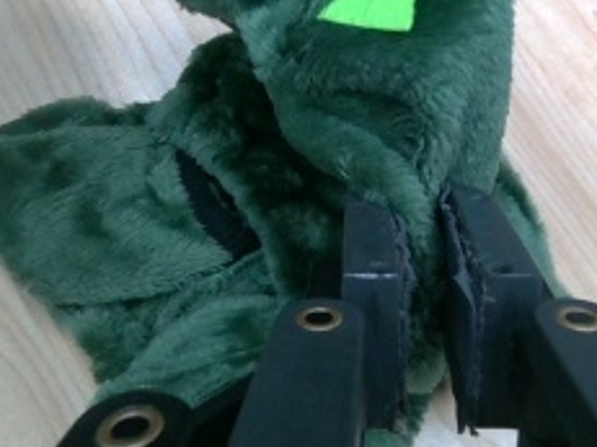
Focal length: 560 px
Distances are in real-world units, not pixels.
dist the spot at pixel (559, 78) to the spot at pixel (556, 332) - 19.8 cm
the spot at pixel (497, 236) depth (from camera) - 7.7 cm
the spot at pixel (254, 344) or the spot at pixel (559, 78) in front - the spot at pixel (254, 344)
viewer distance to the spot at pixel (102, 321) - 16.3 cm
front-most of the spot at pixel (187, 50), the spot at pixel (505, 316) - the spot at pixel (505, 316)
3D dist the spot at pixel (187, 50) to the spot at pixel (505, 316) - 18.6 cm
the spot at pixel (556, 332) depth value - 6.1 cm
